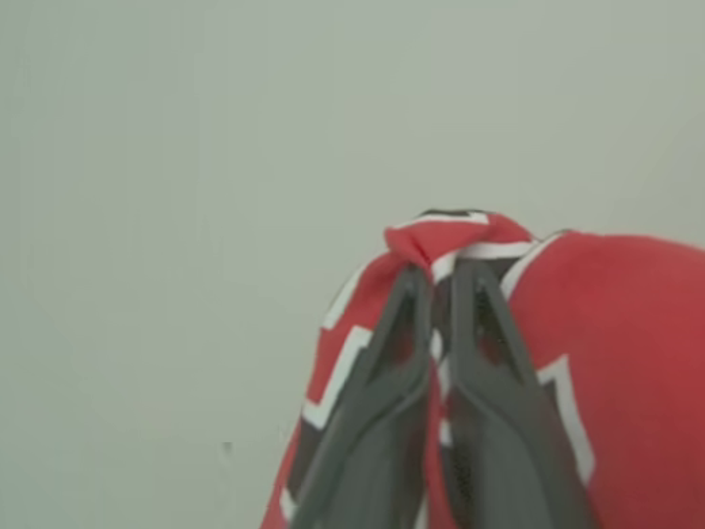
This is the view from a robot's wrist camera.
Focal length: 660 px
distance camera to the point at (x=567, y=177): 20 inches.
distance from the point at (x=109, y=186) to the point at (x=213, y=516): 9 inches.
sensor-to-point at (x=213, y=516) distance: 17 inches.
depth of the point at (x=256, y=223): 17 inches.
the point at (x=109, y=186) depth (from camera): 16 inches.
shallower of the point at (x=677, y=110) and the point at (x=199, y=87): The point at (x=199, y=87).
